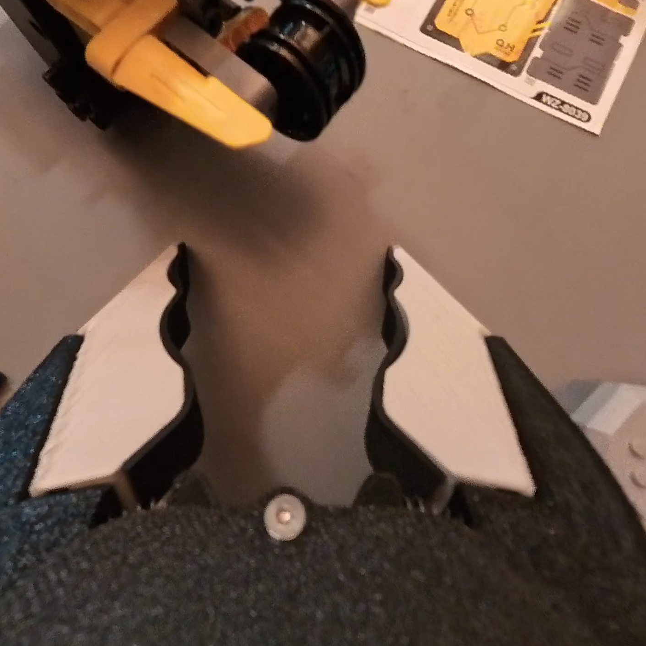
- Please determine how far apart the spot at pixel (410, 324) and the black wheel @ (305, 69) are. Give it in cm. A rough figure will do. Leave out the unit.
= 7
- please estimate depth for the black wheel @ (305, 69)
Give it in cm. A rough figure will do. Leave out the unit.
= 8
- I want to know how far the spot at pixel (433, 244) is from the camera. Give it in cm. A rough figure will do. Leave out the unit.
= 16
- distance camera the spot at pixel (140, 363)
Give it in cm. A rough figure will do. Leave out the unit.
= 8
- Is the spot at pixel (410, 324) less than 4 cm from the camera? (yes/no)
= No
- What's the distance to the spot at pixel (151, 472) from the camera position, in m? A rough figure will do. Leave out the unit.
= 0.07
